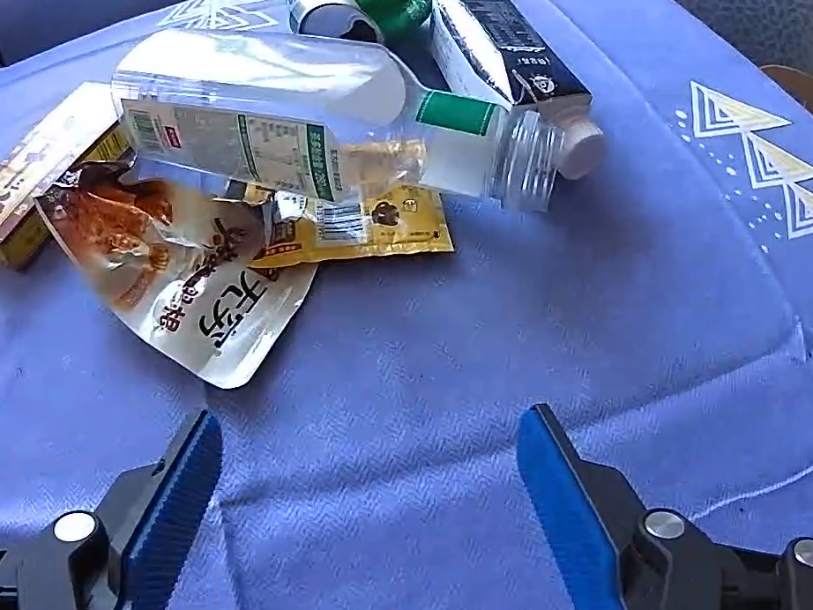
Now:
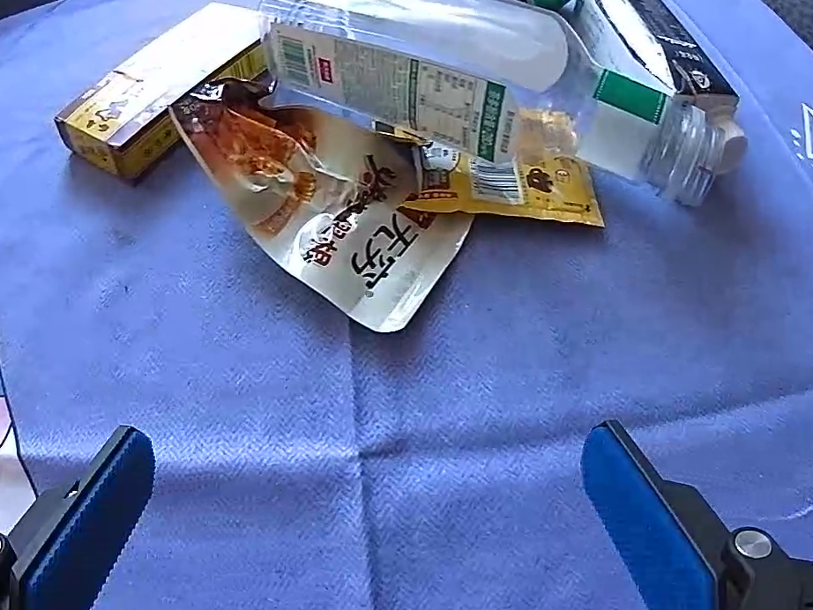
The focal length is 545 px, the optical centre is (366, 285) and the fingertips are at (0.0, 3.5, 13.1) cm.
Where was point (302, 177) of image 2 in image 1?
[155, 248]
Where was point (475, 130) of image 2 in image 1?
[309, 174]
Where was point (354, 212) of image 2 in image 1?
[202, 275]
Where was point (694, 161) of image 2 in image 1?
[529, 166]
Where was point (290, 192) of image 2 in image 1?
[145, 264]
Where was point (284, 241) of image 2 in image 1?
[141, 312]
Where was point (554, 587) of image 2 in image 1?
out of view
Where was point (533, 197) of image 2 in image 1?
[378, 233]
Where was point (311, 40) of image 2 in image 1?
[155, 110]
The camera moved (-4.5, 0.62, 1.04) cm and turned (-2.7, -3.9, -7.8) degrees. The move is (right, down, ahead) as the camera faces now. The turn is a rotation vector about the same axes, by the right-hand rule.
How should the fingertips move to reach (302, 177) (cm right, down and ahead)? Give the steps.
In image 1: (155, 248)
Lens distortion: too large to triangulate
Depth ≈ 21.2 cm
Right of the camera = (x - centre x) * depth / focal length = (302 - 366) * 21.2 / 545 = -2.5 cm
Down from the camera = (y - centre y) * depth / focal length = (177 - 285) * 21.2 / 545 = -4.2 cm
From the fingertips = (right, down, depth) - fingertips = (-2.5, -4.2, 21.2) - (0.0, 3.5, 13.1) = (-2.5, -7.7, 8.1) cm
Between the fingers? no
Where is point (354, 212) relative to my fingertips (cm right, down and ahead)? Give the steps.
In image 1: (202, 275)
Lens distortion: small
With the camera's turn undone = (202, 275) rotated by (2.7, 3.9, 7.8) degrees = (246, 230)
Shift in x = 246 - 354 = -108 px
Pixels from centre = 246 - 366 = -120 px
Depth = (focal length * move right - pixels from centre * move ahead) / shift = (545 * (-4.5) - (-120) * 1.04) / (-108) = (-2452.5 - (-124.8)) / (-108) = -2327.7 / (-108) = 21.6 cm
Right of the camera = (x - centre x) * depth / focal length = (354 - 366) * 21.6 / 545 = -0.5 cm
Down from the camera = (y - centre y) * depth / focal length = (212 - 285) * 21.6 / 545 = -2.9 cm
From the fingertips = (right, down, depth) - fingertips = (-0.5, -2.9, 21.6) - (0.0, 3.5, 13.1) = (-0.5, -6.4, 8.5) cm
Between the fingers? no
